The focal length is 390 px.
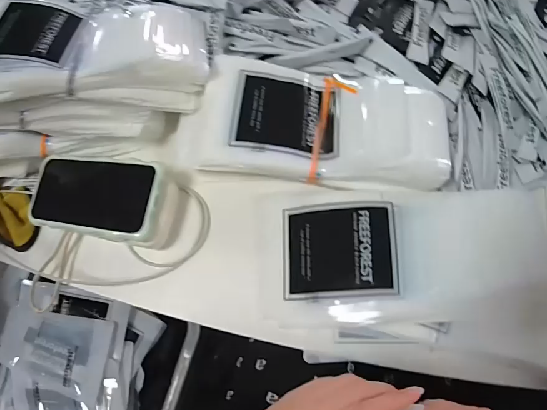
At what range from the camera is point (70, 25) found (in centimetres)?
32.9

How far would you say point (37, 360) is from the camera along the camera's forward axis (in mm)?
448

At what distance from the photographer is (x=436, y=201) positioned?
0.34 metres

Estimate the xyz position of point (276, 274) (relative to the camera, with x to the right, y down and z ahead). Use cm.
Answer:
(0.2, 6.4, 35.0)

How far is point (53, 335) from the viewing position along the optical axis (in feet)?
1.53

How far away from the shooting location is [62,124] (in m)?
0.35

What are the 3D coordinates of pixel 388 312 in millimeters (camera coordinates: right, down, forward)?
(100, 91, 314)

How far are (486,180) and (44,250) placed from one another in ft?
1.65

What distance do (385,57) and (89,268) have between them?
15.84 inches

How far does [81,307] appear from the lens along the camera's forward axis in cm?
49.6

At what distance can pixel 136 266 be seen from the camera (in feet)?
1.25

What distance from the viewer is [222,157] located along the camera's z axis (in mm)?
356

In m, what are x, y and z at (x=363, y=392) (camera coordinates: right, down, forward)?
(0.054, 0.111, 0.205)

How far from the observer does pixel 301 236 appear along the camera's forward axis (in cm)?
35.5
